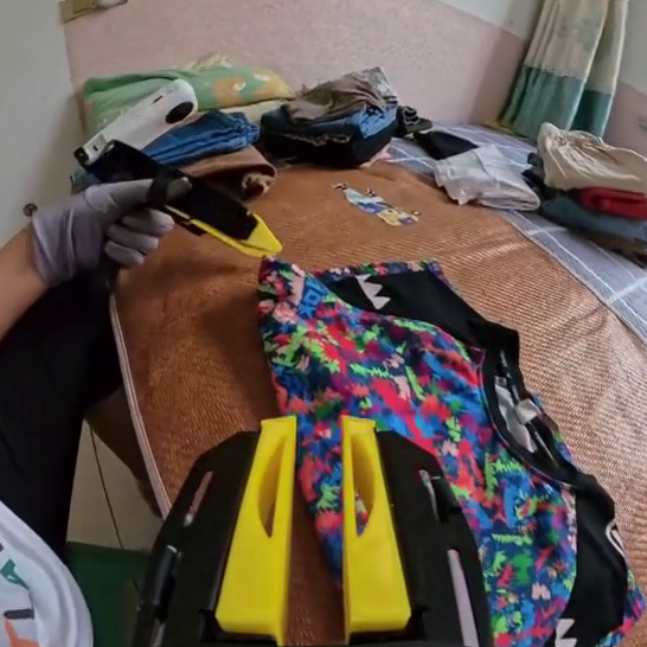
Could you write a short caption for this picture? A gloved hand uses a yellow-tipped gripper to handle a brightly patterned garment during laundry folding.
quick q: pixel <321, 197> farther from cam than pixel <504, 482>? Yes
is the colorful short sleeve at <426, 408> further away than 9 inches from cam Yes
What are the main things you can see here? I can see a multicolored patterned top, stacks of folded clothes, a curtain, a gloved hand and grippers with yellow tips.
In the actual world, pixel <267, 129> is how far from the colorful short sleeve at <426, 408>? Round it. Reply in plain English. Straight line: 37 inches.
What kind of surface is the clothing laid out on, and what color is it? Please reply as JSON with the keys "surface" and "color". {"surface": "woven mat", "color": "brown"}
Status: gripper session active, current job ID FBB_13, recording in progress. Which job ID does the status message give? The status message gives the job ID as FBB_13.
